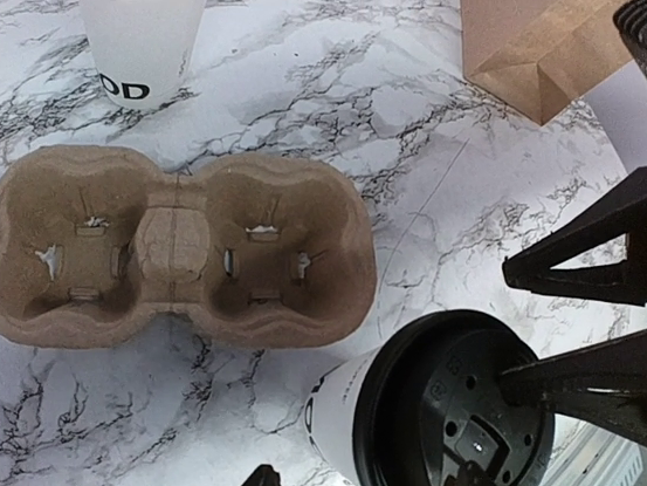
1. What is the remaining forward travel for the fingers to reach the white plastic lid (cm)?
I can't find the white plastic lid in this picture.
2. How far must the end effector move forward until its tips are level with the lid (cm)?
2.3 centimetres.
